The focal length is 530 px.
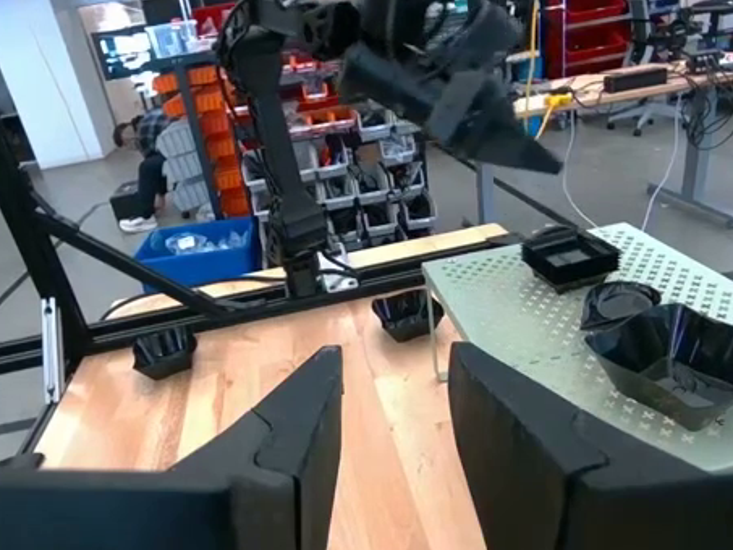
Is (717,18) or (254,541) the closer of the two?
(254,541)

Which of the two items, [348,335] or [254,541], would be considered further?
[348,335]

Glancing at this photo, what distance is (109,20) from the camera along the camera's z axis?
4633 mm

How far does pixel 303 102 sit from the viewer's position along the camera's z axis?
7.231ft

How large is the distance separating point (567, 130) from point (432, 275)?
13.963 feet

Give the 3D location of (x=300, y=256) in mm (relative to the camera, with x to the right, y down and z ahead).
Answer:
(-103, -28, 798)

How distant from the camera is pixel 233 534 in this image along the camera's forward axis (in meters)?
0.037

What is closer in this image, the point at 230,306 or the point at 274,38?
the point at 274,38

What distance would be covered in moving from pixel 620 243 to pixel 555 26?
3983 millimetres

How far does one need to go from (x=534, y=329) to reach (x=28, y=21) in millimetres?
5656

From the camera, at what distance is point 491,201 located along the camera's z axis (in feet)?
9.139

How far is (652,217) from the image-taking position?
282.3 centimetres

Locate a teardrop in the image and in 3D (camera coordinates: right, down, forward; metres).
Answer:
(618, 303), at (0.193, 0.022, 0.410)

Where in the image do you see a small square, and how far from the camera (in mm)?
(567, 256), 471 mm

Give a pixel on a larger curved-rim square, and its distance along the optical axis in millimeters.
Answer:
(694, 356), 359 millimeters

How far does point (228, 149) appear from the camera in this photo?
254.5 centimetres

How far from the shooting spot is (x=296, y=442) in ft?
0.212

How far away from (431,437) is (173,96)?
2.458 meters

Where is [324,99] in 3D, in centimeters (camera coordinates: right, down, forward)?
(-18.0, -74.0, 219.6)

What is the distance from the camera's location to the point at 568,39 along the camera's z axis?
3.987 metres
